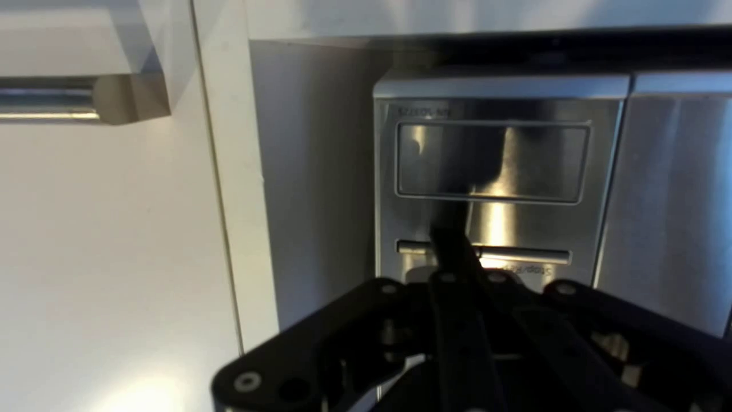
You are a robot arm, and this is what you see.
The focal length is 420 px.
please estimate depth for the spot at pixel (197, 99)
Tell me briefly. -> The spot at pixel (197, 99) sits 6.2 inches from the camera.
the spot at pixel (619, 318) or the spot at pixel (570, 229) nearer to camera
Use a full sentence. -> The nearer to the camera, of the spot at pixel (619, 318) and the spot at pixel (570, 229), is the spot at pixel (619, 318).
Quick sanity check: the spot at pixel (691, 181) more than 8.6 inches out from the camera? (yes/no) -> No.
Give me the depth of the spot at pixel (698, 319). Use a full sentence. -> The distance between the lens and the spot at pixel (698, 319) is 6.3 inches.
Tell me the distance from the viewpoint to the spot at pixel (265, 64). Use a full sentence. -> In this image, the depth of the spot at pixel (265, 64) is roughly 6.1 inches.
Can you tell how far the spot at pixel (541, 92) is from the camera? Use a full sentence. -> The z-distance from the camera to the spot at pixel (541, 92) is 5.6 inches.
